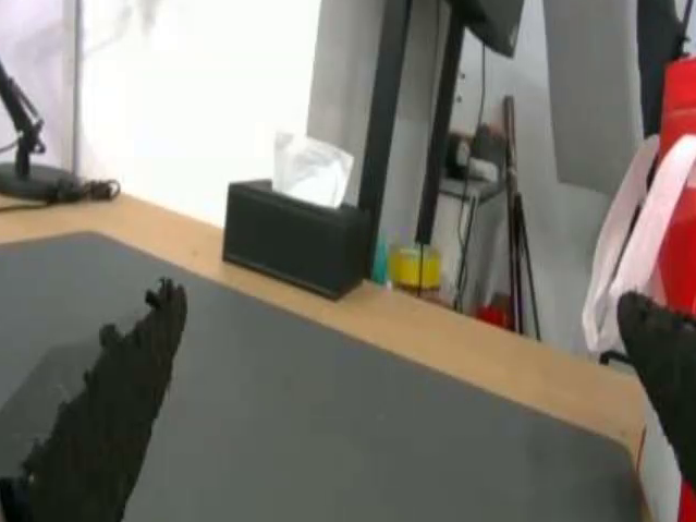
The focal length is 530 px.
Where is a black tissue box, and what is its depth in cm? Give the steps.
Position in the image: (312, 246)
Edges: (226, 216), (368, 261)
Apparent span = √((368 − 226)² + (261 − 216)²) = 149 px
Real span ≈ 23.1 cm
Distance = focal length × real span ÷ apparent span = 530 × 23.1 ÷ 149 = 82.2 cm
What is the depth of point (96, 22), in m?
1.100
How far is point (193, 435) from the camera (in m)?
0.451
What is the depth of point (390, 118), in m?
1.033
